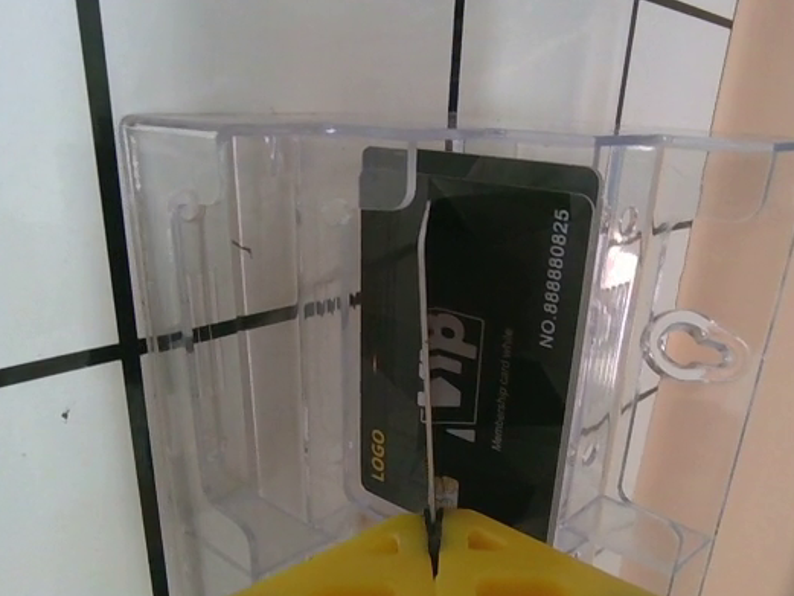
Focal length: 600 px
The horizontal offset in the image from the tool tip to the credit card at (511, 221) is 1.4 cm right.
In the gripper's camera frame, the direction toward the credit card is up.
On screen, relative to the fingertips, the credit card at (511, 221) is higher.
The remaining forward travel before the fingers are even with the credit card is 3.8 cm.
